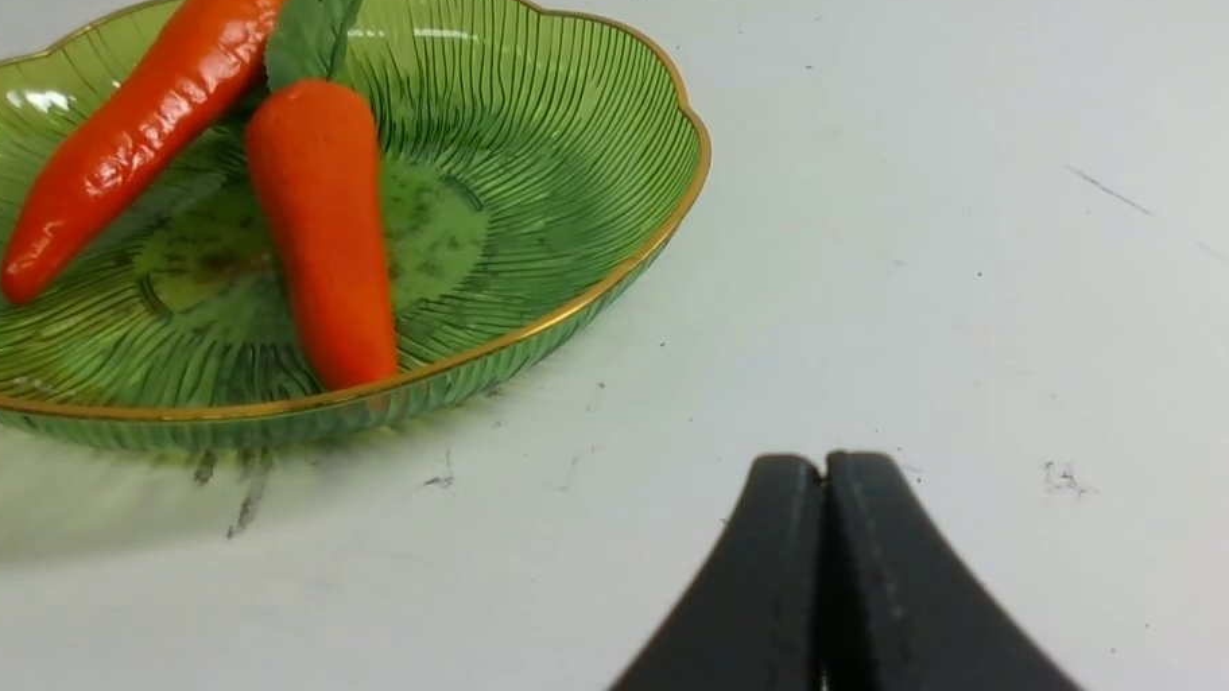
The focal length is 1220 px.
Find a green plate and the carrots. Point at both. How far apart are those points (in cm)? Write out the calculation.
Green plate: pixel (542, 112), depth ≈ 44.8 cm
Carrots: pixel (143, 117), depth ≈ 37.8 cm
Gap in the image plane ≈ 10.9 cm
Depth gap = 44.8 − 37.8 = 7.0 cm
Straight-line distance = √(gap in the image plane² + depth gap²) = √(10.9² + 7.0²) = 13.0 cm
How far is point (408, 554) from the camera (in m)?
0.30
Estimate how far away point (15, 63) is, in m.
0.41
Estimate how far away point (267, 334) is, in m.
0.36
